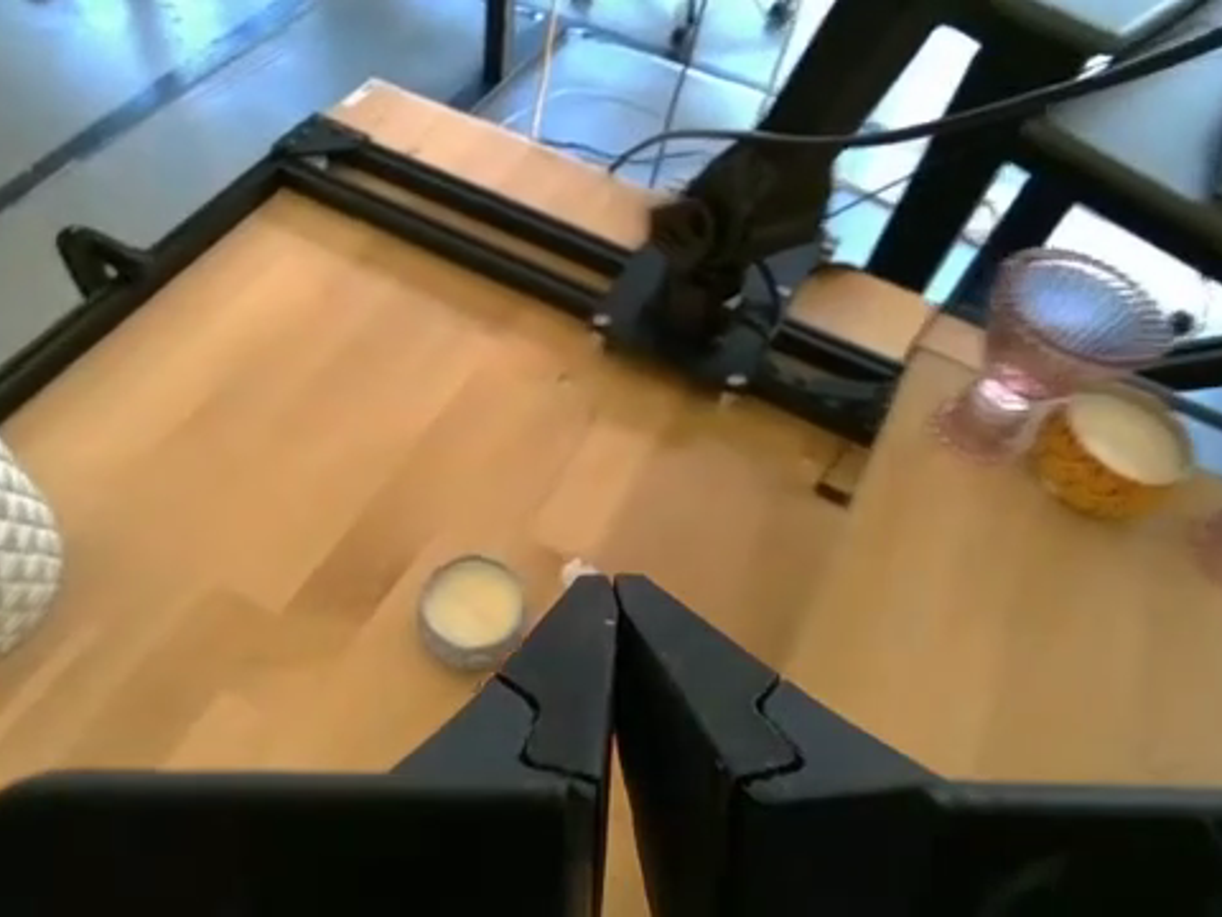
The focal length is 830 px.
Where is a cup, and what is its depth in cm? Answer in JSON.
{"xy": [1113, 454], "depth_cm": 36.6}
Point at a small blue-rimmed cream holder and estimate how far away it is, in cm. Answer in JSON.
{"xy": [474, 599], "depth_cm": 46.8}
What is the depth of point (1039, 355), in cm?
35.6
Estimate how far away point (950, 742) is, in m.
0.323
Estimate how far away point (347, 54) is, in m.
2.341
